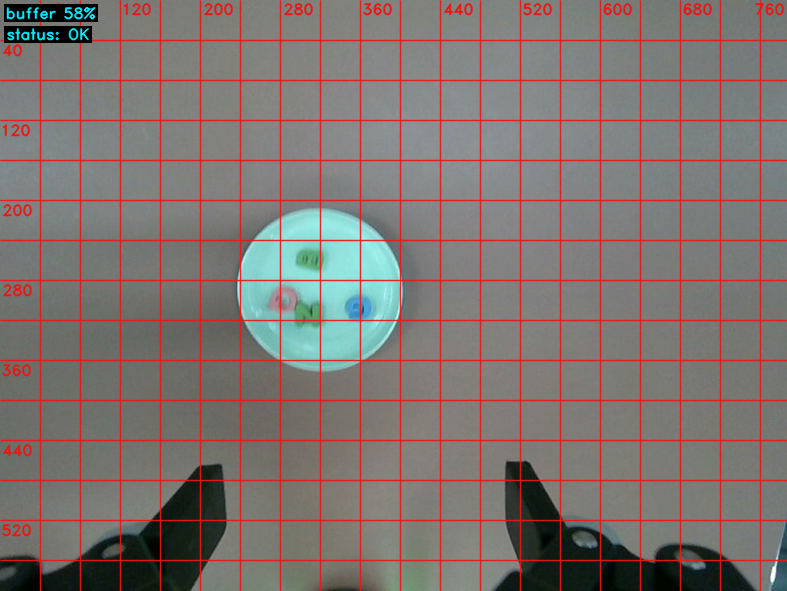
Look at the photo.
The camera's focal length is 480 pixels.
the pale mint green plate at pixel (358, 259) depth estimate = 59 centimeters
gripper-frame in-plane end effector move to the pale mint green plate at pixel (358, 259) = Left by 3 centimeters and up by 6 centimeters
